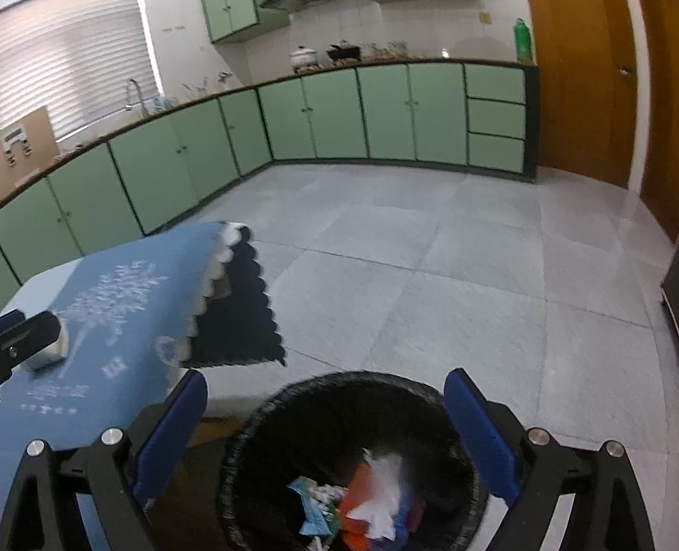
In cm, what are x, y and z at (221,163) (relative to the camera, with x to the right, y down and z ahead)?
(-87.5, -85.0, 210.3)

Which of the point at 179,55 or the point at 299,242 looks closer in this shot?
the point at 299,242

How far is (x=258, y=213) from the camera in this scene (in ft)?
5.747

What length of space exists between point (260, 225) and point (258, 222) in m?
0.058

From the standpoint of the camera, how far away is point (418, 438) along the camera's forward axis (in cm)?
41.2

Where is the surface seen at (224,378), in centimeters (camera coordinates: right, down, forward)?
(-33.7, 30.1, 83.2)

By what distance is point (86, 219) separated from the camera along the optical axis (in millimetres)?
1316

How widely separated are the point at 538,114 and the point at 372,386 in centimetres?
184.2

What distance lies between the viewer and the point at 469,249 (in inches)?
45.82

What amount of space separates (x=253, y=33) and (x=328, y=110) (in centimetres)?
130.3

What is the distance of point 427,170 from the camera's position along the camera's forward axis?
1.937 meters

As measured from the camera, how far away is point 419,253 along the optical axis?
1.192 meters

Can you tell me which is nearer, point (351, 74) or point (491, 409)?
point (491, 409)

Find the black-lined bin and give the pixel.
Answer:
(351, 470)

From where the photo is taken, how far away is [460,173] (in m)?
1.833

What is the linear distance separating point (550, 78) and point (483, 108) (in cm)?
76.4

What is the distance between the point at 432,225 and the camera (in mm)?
1353

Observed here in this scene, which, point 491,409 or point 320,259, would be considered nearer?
point 491,409
